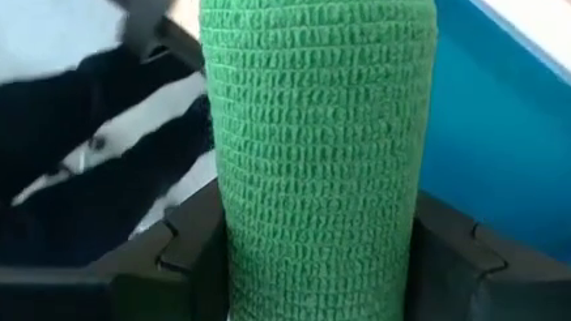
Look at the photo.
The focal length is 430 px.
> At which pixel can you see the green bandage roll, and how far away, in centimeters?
column 318, row 123, 6.6 cm
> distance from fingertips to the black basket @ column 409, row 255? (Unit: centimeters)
black basket not found
